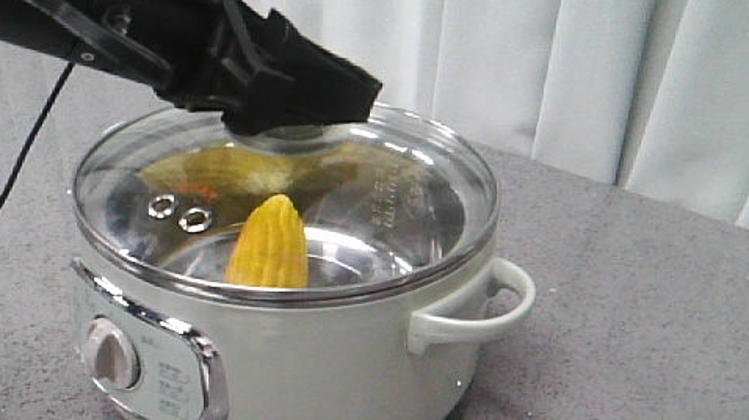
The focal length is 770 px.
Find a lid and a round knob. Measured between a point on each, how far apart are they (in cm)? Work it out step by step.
Lid: pixel (162, 191), depth ≈ 48.4 cm
Round knob: pixel (108, 354), depth ≈ 39.0 cm
Difference in the image plane ≈ 9.8 cm
Depth difference = 48.4 - 39.0 = 9.4 cm
Distance = √(difference in the image plane² + depth difference²) = √(9.8² + 9.4²) = 13.6 cm
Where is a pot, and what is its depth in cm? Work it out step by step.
Location: (311, 380)
Opposite edges: (76, 296), (534, 286)
Apparent size = √((534 - 76)² + (296 - 286)²) = 458 px
Physical size ≈ 23.3 cm
Depth = focal length × physical size / apparent size = 770 × 23.3 / 458 = 39.2 cm
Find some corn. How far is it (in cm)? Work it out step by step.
Location: (270, 254)
Opposite edges: (237, 241), (304, 241)
Apparent size = 304 - 237 = 67 px
Physical size ≈ 4.2 cm
Depth = focal length × physical size / apparent size = 770 × 4.2 / 67 = 48.3 cm
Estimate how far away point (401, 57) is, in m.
0.815
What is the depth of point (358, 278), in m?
0.492
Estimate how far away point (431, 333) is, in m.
0.363
